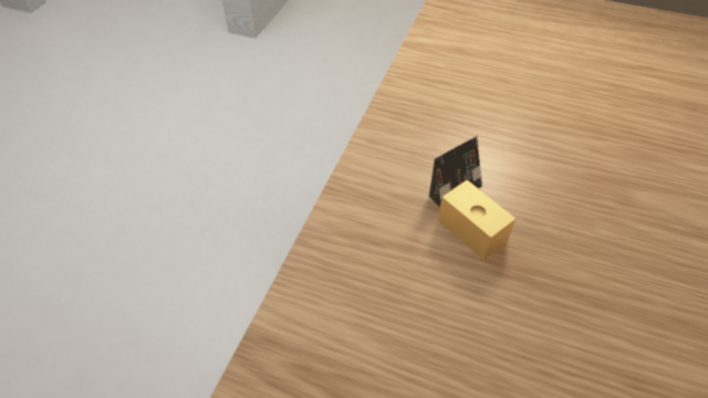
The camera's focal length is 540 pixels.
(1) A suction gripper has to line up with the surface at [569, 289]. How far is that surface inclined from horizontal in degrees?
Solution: 0 deg
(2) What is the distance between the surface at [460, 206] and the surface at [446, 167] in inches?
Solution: 2.4 inches
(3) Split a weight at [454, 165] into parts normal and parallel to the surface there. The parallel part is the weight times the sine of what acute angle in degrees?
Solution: 69 deg
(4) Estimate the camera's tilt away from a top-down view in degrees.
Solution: 40 deg
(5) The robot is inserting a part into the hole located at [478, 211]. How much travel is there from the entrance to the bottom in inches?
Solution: 0.2 inches
